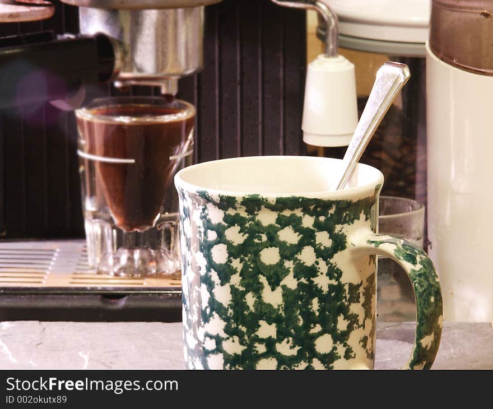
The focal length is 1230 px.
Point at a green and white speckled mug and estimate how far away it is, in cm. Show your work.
Location: (291, 266)
Endpoints: (181, 221), (439, 329)
Span in pixels = sqrt((439 - 181)^2 + (329 - 221)^2) = 280 px
Real span: about 10.2 cm
Distance from the camera = focal length * real span / span in pixels = 1230 * 10.2 / 280 = 44.8 cm
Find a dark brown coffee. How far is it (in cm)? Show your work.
Location: (148, 155)
Endpoints: (133, 230), (139, 105)
Span in pixels = sqrt((139 - 133)^2 + (230 - 105)^2) = 125 px
Real span: about 6.7 cm
Distance from the camera = focal length * real span / span in pixels = 1230 * 6.7 / 125 = 65.9 cm
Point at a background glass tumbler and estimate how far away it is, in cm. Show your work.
Location: (133, 182)
Endpoints: (129, 275), (136, 97)
Span in pixels = sqrt((136 - 129)^2 + (275 - 97)^2) = 178 px
Real span: about 9.6 cm
Distance from the camera = focal length * real span / span in pixels = 1230 * 9.6 / 178 = 66.3 cm
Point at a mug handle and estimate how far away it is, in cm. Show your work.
Location: (420, 288)
Endpoints: (385, 235), (436, 356)
Span in pixels = sqrt((436 - 385)^2 + (356 - 235)^2) = 131 px
Real span: about 4.7 cm
Distance from the camera = focal length * real span / span in pixels = 1230 * 4.7 / 131 = 44.1 cm
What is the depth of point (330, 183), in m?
0.49
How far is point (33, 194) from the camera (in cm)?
71.5
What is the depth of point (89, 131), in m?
0.66
